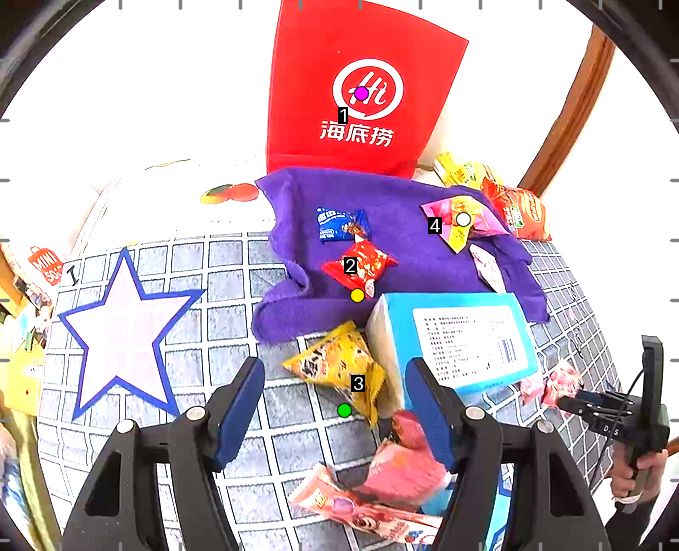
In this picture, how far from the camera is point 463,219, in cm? around 29.5 centimetres
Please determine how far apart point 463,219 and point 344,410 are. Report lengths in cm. around 26.6 centimetres
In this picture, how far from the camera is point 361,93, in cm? around 23.5 centimetres
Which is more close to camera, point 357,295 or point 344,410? point 344,410
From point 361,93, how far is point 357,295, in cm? around 23.4 centimetres
